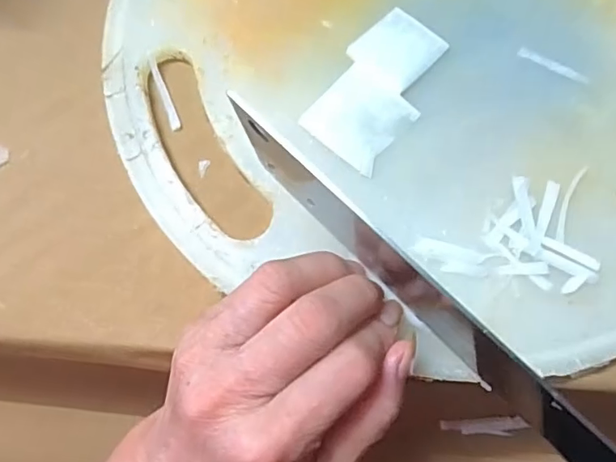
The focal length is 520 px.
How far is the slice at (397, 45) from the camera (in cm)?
26.5
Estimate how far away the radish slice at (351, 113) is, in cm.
25.2
